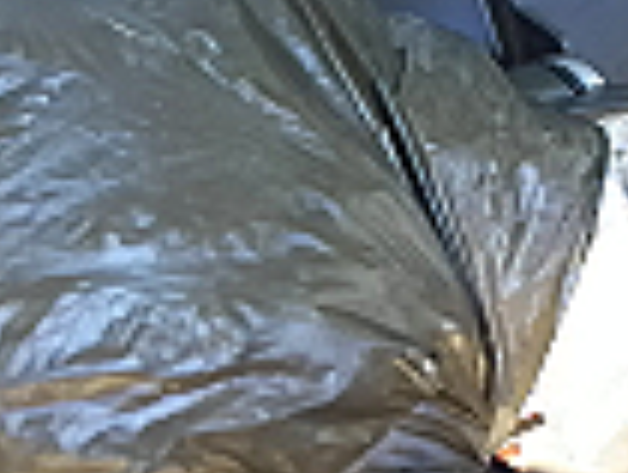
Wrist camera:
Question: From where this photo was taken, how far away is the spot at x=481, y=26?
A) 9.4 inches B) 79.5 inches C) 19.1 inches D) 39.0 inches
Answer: C

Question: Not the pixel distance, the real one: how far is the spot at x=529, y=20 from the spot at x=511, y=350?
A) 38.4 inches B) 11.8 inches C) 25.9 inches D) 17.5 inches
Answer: D

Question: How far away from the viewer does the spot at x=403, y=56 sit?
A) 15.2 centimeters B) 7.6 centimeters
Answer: A

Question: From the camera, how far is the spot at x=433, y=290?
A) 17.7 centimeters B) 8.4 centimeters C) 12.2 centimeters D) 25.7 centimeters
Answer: C

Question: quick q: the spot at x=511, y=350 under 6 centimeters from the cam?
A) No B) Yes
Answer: A

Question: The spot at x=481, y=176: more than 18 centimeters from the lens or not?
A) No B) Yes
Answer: A

